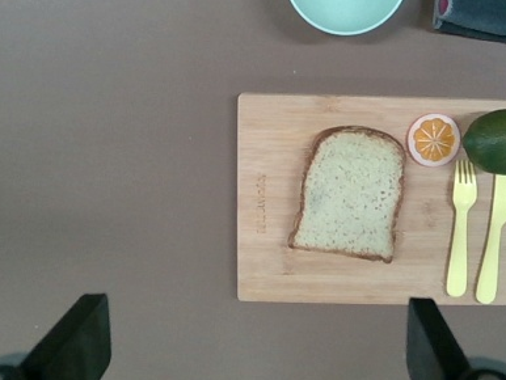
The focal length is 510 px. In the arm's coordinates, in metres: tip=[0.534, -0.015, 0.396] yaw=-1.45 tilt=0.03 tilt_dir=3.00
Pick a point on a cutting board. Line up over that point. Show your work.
Cutting board: pixel (281, 126)
Spot straight below the gripper: (286, 128)
Offset right in the picture: about -0.006 m
Offset up in the picture: about 0.003 m
Picture right, in the arm's axes = (cos(yaw), sin(yaw)) = (cos(-1.45), sin(-1.45)) = (0.121, -0.993)
Picture up, in the arm's axes = (-sin(yaw), cos(yaw)) = (0.993, 0.121)
Move = offset right * picture right + offset up * picture up = -0.006 * (0.121, -0.993) + 0.003 * (0.993, 0.121) = (0.002, 0.006) m
Goal = tip + move = (0.534, -0.015) + (0.002, 0.006) = (0.536, -0.009) m
Distance to move = sqrt(0.002^2 + 0.006^2) = 0.006 m
Already lined up (within 0.02 m)? 0.006 < 0.02, so yes
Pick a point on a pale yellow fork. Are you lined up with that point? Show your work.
Pale yellow fork: pixel (464, 174)
Spot straight below the gripper: (286, 128)
Offset right in the picture: about 0.193 m
Offset up in the picture: about -0.052 m
Picture right, in the arm's axes = (cos(yaw), sin(yaw)) = (cos(-1.45), sin(-1.45)) = (0.121, -0.993)
Picture up, in the arm's axes = (-sin(yaw), cos(yaw)) = (0.993, 0.121)
Move = offset right * picture right + offset up * picture up = 0.193 * (0.121, -0.993) + (-0.052) * (0.993, 0.121) = (-0.028, -0.198) m
Goal = tip + move = (0.534, -0.015) + (-0.028, -0.198) = (0.506, -0.213) m
Distance to move = sqrt((-0.028)^2 + (-0.198)^2) = 0.200 m
Lined up (within 0.02 m)? 0.200 >= 0.02, so no
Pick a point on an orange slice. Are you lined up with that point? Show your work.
Orange slice: pixel (434, 133)
Spot straight below the gripper: (286, 128)
Offset right in the picture: about 0.159 m
Offset up in the picture: about -0.005 m
Picture right, in the arm's axes = (cos(yaw), sin(yaw)) = (cos(-1.45), sin(-1.45)) = (0.121, -0.993)
Picture up, in the arm's axes = (-sin(yaw), cos(yaw)) = (0.993, 0.121)
Move = offset right * picture right + offset up * picture up = 0.159 * (0.121, -0.993) + (-0.005) * (0.993, 0.121) = (0.014, -0.158) m
Goal = tip + move = (0.534, -0.015) + (0.014, -0.158) = (0.548, -0.173) m
Distance to move = sqrt(0.014^2 + (-0.158)^2) = 0.159 m
Lined up (within 0.02 m)? 0.159 >= 0.02, so no
